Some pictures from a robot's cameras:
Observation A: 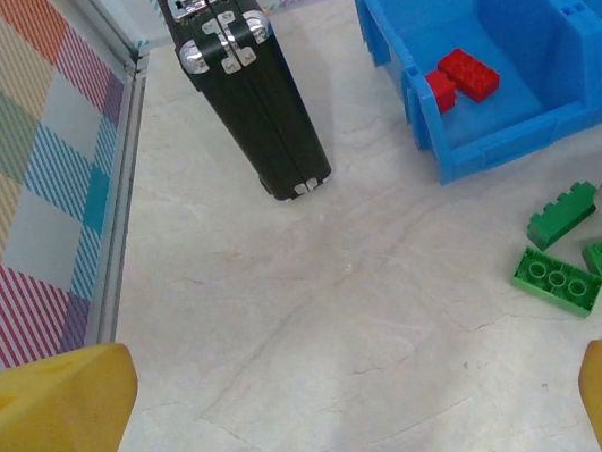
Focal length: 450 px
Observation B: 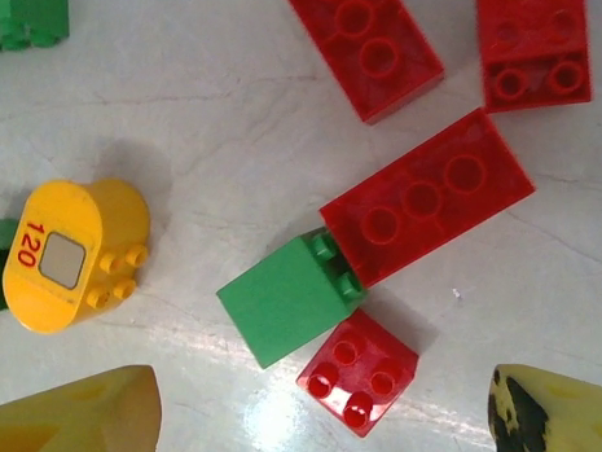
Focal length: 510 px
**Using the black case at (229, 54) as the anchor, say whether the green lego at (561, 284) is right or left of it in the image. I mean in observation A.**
right

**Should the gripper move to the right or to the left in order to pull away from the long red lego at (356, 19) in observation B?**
left

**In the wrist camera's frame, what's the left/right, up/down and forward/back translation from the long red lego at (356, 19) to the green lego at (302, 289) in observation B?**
18 mm to the left, then 91 mm down, then 2 mm back

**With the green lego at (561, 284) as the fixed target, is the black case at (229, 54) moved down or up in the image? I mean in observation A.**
down

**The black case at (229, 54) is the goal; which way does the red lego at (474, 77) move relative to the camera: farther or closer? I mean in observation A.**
closer

